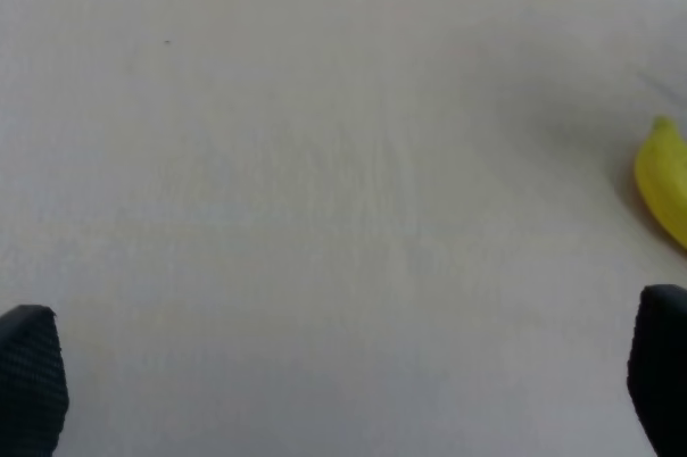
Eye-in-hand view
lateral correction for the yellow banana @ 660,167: right
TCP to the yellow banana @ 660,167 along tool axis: 25.4 cm
